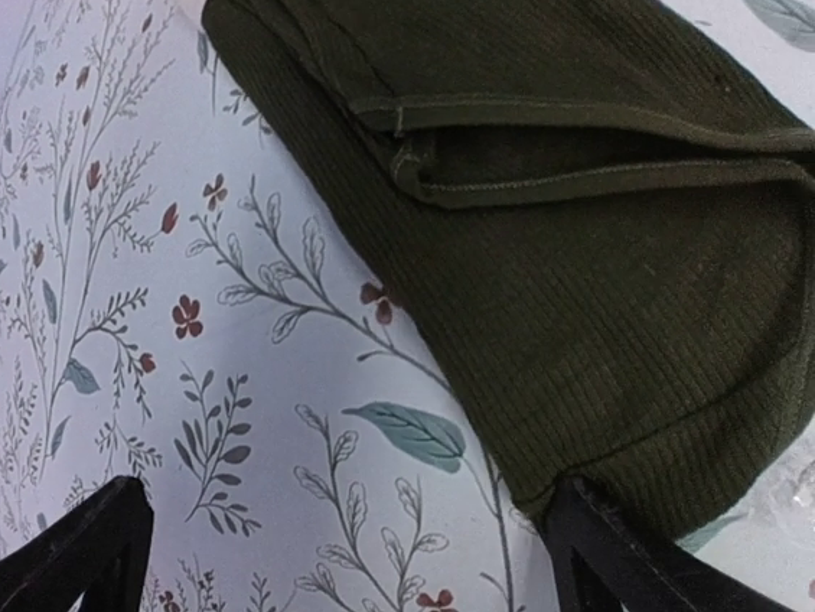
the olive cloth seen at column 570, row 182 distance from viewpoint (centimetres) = 9.9
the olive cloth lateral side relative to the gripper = right
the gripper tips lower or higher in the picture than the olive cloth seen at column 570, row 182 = lower
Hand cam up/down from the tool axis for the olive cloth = up
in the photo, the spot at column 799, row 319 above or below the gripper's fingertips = above
